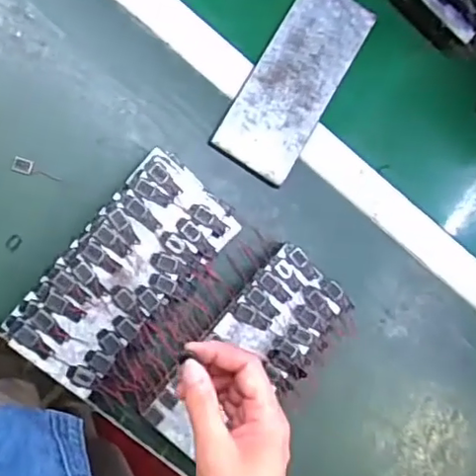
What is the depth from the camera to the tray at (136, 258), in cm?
53.3
